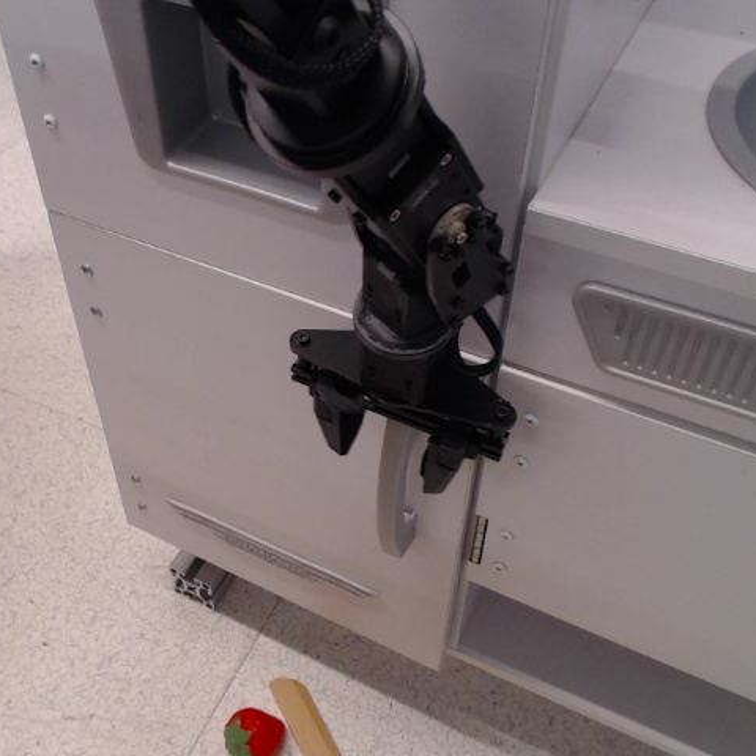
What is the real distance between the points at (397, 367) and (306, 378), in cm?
6.5
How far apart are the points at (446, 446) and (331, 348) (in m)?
0.07
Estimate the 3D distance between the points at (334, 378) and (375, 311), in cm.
6.5
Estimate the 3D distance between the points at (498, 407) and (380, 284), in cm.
8.5
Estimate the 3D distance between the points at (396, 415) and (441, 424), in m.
0.02
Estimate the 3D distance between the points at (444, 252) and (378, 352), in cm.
6.6
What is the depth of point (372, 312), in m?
0.37
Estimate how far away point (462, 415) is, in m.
0.40
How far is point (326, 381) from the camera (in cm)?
42.8
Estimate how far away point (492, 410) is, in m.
0.40
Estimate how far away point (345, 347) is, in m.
0.42
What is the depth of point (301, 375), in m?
0.44
